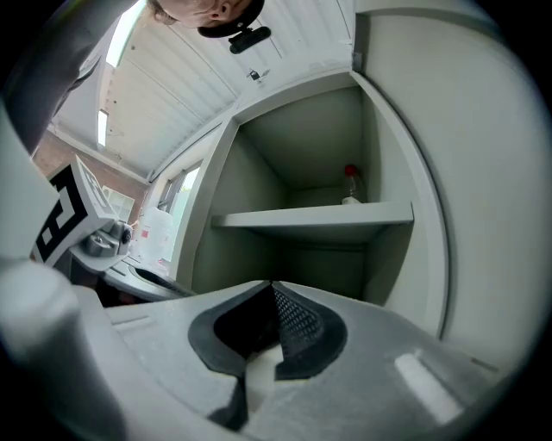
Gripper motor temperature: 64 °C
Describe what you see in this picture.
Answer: A wide-angle view over a gripper with black jaws shows a pale cabinet with a shelf holding a small clear bottle with a red cap, and part of a person's head is visible at the top.
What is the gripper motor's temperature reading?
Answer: 64 °C
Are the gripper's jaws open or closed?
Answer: The gripper looks partly open, with a gap between its two black jaws.
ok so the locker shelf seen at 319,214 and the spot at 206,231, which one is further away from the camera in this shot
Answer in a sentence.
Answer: The spot at 206,231 sits farther back.
